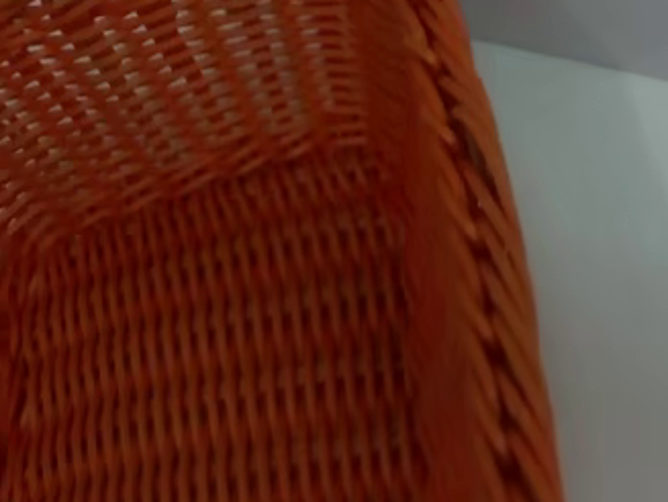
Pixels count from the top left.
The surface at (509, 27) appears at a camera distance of 393 millimeters.
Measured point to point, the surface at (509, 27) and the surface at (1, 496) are 219 millimeters apart.
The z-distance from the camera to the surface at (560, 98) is 395 millimeters.
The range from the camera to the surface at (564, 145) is 388 millimeters.
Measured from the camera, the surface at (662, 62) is 374 millimeters away.
